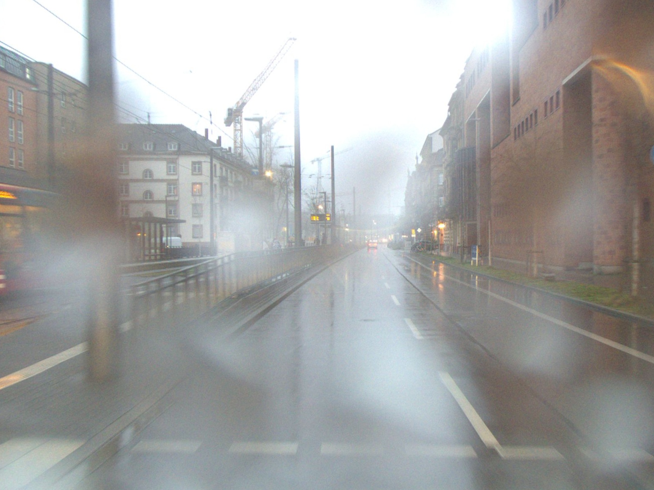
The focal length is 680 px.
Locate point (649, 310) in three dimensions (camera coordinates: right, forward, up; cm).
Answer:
(746, 1538, -145)

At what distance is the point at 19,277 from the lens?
17.5 m

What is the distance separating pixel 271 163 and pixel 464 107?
177 feet

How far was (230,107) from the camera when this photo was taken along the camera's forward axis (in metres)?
19.5

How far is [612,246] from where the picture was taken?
89.3 ft

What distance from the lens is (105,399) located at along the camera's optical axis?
6.85m

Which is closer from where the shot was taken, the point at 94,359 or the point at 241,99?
the point at 94,359

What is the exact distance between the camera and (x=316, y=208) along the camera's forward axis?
47716mm

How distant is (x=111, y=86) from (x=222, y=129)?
12204 mm

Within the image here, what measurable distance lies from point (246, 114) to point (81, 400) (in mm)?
13591

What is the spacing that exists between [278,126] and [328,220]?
120ft

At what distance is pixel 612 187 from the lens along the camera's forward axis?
2720cm

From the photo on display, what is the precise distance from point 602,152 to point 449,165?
47.6 m

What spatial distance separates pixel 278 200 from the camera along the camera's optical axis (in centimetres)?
1991

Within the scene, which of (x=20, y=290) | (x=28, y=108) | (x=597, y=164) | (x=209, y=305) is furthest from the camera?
(x=28, y=108)

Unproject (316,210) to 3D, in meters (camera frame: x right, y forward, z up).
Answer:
(-0.71, 47.54, 2.28)

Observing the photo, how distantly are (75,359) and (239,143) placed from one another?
11.6m

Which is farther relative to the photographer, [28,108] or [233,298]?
[28,108]

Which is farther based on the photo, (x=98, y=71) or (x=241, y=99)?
(x=241, y=99)

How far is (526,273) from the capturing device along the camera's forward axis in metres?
26.0

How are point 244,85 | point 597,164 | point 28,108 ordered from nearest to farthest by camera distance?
point 244,85
point 597,164
point 28,108

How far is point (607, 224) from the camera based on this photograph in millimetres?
27267

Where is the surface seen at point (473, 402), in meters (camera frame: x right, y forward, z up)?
(1.47, 6.74, -1.50)
